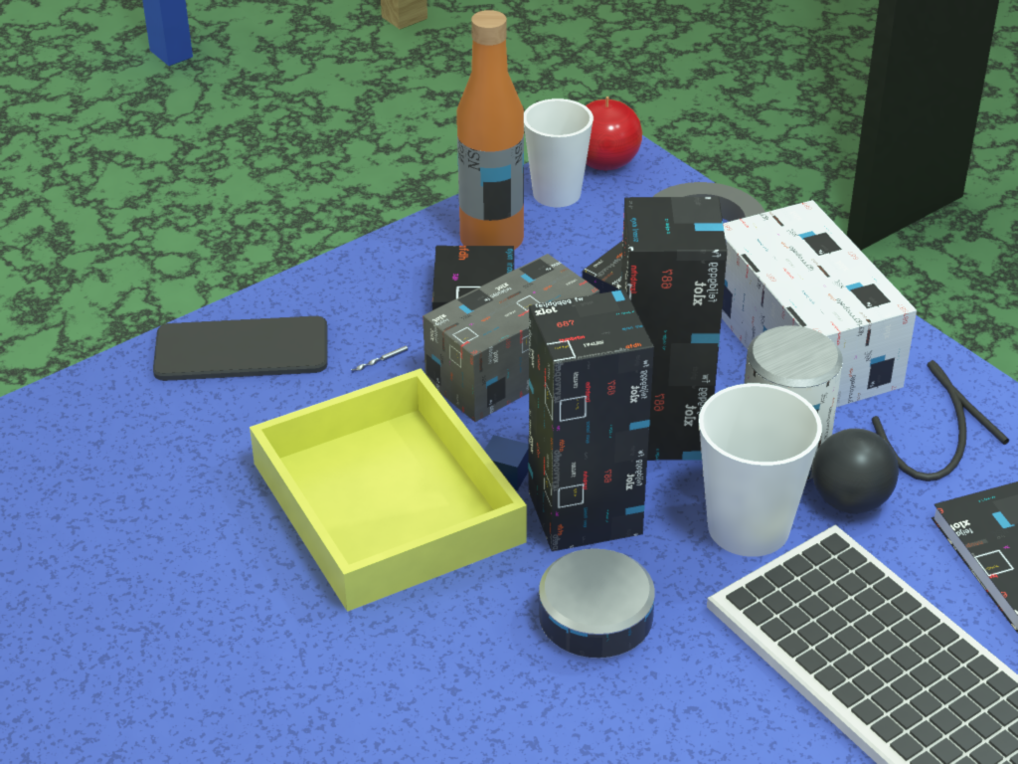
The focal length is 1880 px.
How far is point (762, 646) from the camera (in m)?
1.36
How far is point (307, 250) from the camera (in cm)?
312.2
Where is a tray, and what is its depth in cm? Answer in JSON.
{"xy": [388, 487], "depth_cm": 150.3}
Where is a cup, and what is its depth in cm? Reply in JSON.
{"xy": [557, 149], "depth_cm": 174.8}
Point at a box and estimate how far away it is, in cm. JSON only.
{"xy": [589, 418], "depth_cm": 137.0}
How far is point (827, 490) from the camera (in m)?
1.45
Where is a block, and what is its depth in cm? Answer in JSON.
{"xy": [509, 459], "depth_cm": 149.4}
